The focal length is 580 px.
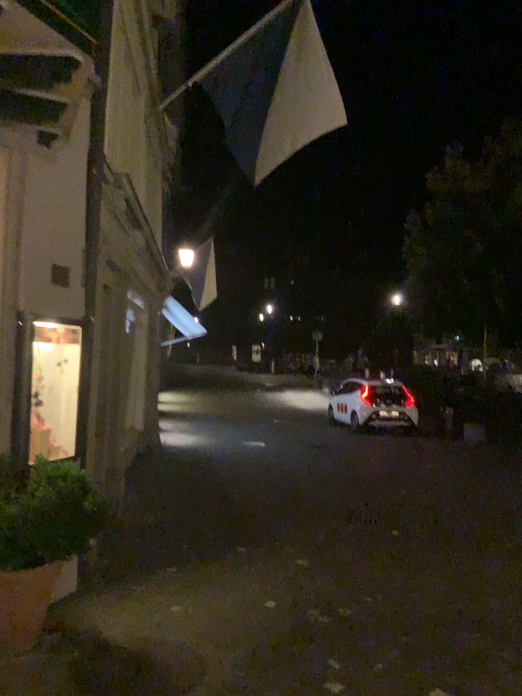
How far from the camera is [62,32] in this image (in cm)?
275

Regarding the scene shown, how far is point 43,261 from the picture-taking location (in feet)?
12.6

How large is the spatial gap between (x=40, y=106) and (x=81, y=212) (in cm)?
94

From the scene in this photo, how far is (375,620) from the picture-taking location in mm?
3910

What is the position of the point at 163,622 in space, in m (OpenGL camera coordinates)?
(-0.62, -1.80, -3.73)

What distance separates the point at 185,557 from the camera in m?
4.95

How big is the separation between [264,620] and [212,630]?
0.38m

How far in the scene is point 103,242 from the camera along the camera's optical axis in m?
4.66

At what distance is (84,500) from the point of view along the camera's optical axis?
10.6 feet

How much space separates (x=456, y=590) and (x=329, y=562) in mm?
1042

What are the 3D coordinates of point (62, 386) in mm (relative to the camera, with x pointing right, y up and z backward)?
(-1404, -325, -4152)

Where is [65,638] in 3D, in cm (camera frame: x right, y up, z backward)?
(-114, -174, -340)

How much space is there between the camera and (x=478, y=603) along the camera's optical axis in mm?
4219

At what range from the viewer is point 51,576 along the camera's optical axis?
3248 millimetres

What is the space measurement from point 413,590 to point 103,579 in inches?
92.9

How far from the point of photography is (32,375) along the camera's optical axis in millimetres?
3828
